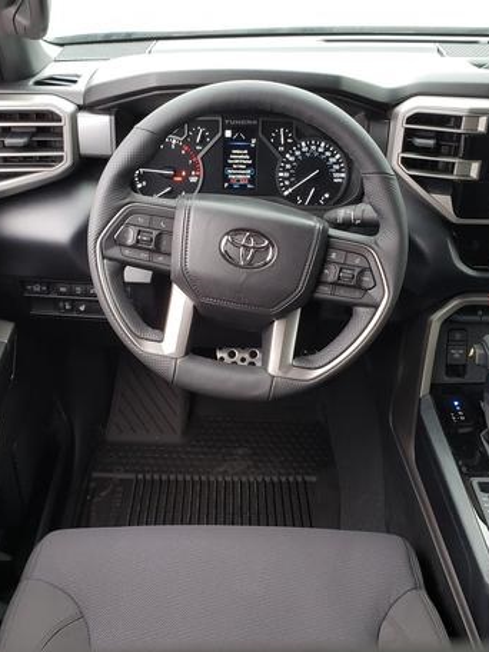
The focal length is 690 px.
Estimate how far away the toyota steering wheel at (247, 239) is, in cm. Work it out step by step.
Opposite edges: (87, 239), (409, 239)
Physical span ≈ 40.0 cm
Apparent span = 409 − 87 = 322 px
Distance = focal length × physical span / apparent span = 690 × 40.0 / 322 = 85.7 cm
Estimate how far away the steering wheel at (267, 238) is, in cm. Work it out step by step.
Opposite edges: (86, 238), (409, 238)
Physical span ≈ 40.1 cm
Apparent span = 409 − 86 = 323 px
Distance = focal length × physical span / apparent span = 690 × 40.1 / 323 = 85.7 cm
